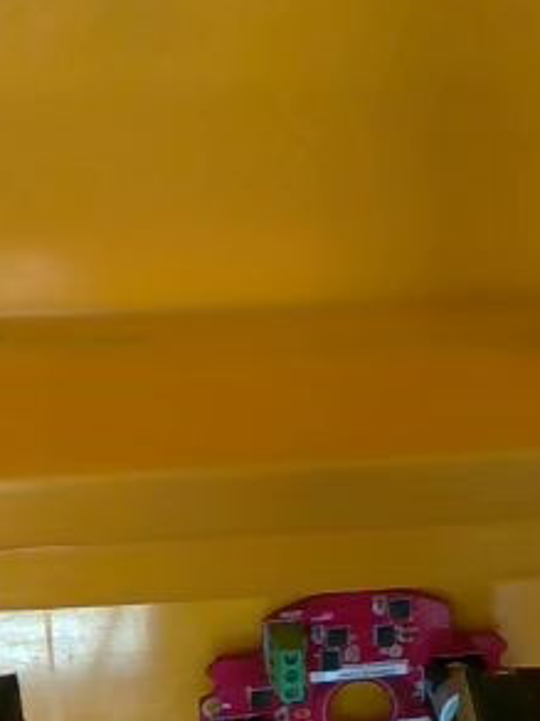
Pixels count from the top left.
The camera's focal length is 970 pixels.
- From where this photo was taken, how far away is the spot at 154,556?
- 19.2 cm from the camera.
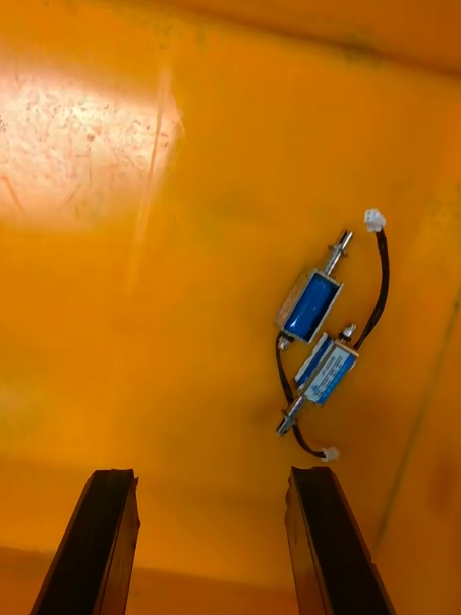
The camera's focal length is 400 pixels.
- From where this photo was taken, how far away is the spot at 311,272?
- 16.8 cm from the camera.
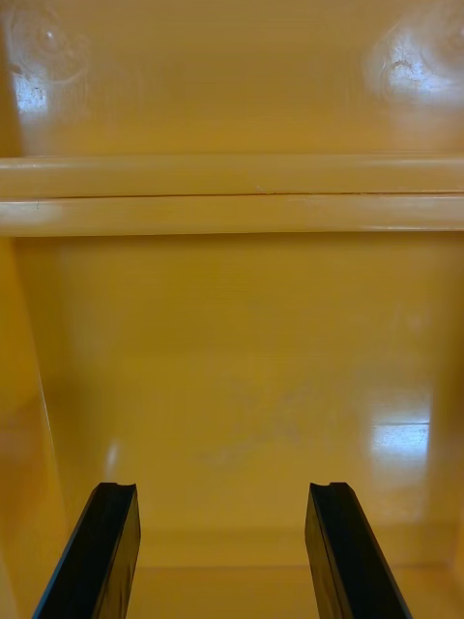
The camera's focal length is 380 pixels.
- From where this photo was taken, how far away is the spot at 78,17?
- 18.7 cm from the camera.
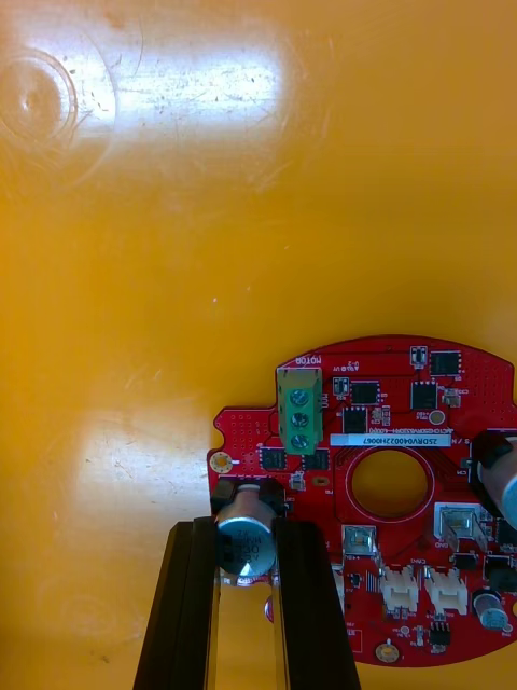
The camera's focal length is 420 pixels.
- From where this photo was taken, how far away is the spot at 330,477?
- 10.9 cm from the camera.
